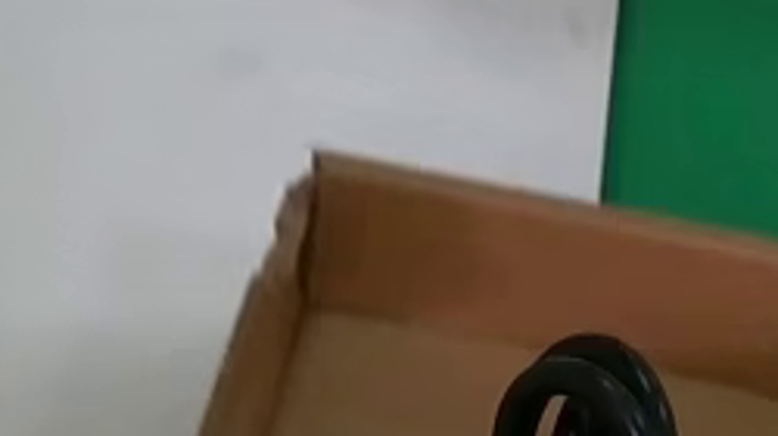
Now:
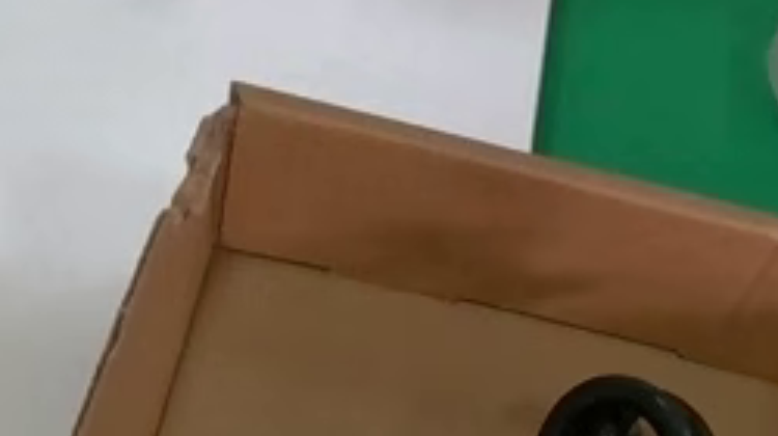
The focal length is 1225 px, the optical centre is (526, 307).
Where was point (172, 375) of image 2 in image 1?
[267, 427]
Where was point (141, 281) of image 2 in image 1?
[238, 340]
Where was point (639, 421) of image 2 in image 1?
moved
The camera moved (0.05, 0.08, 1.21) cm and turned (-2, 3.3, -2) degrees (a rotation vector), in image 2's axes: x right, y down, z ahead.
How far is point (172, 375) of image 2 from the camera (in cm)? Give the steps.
Same point in image 1: (267, 427)
Lens distortion: small
Without the rotation = (267, 427) rotated by (2, -3.3, 2) degrees = (190, 375)
Shift in x = 190 − 172 = 18 px
Pixels from centre = 190 − 526 = -336 px
Depth = (focal length × move right − pixels from centre × move ahead) ÷ shift = (1225 × 0.05 − (-336) × 1.21) ÷ 18 = (61.25 − (-406.56)) ÷ 18 = 467.81 ÷ 18 = 26.0 cm
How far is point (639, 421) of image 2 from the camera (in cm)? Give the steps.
Same point in image 1: it moved, so can't triangulate
Depth by eye ≈ 25.7 cm
